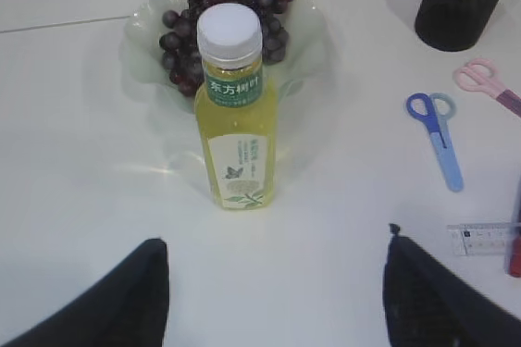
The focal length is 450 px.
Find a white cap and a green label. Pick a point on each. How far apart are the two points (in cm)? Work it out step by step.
White cap: at (229, 29), depth ≈ 28.0 cm
Green label: at (241, 92), depth ≈ 30.7 cm
Difference across the image ≈ 3.6 cm
Depth difference = 30.7 - 28.0 = 2.7 cm
Straight-line distance = sqrt(difference across the image^2 + depth difference^2) = sqrt(3.6^2 + 2.7^2) = 4.5 cm
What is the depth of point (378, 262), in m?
0.411
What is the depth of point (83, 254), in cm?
41.5
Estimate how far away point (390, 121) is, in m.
0.498
